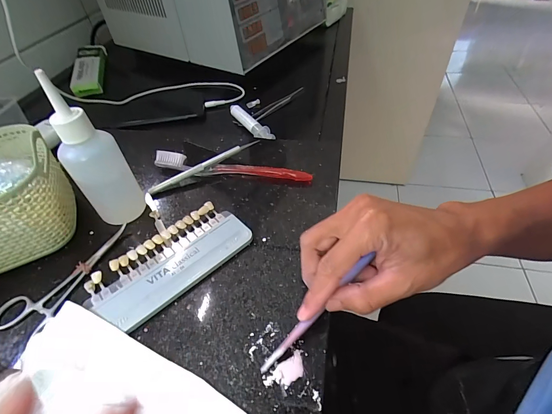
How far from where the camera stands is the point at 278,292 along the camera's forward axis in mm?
253

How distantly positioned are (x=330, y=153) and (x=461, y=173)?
130.7cm

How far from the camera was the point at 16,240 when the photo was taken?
0.259 meters

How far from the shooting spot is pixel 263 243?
0.288m

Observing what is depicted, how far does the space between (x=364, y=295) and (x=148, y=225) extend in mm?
221

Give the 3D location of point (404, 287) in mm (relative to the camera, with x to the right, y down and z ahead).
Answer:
(87, 55, 206)

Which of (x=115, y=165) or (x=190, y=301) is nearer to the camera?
(x=190, y=301)

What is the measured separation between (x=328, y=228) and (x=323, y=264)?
0.099ft

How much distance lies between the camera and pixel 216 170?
0.357 m

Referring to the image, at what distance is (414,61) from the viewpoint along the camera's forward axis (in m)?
1.057

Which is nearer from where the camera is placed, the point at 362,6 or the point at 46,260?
the point at 46,260

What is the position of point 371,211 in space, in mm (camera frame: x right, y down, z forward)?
(65, 3, 206)

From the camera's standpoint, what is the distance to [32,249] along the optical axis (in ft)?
0.896

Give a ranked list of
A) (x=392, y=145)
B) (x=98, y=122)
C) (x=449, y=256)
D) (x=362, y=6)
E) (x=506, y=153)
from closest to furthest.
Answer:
(x=449, y=256) → (x=98, y=122) → (x=362, y=6) → (x=392, y=145) → (x=506, y=153)

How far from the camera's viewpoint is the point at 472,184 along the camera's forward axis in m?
1.388

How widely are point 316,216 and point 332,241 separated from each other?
0.261 feet

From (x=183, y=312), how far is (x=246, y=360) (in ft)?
0.214

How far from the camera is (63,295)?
261 mm

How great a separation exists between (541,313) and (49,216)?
745 millimetres

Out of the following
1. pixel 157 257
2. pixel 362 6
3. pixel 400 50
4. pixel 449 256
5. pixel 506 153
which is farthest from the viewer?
pixel 506 153

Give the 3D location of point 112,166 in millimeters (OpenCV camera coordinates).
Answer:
(-150, -38, 278)

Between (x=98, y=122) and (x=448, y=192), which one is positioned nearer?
(x=98, y=122)

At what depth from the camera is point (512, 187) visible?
137.8 centimetres
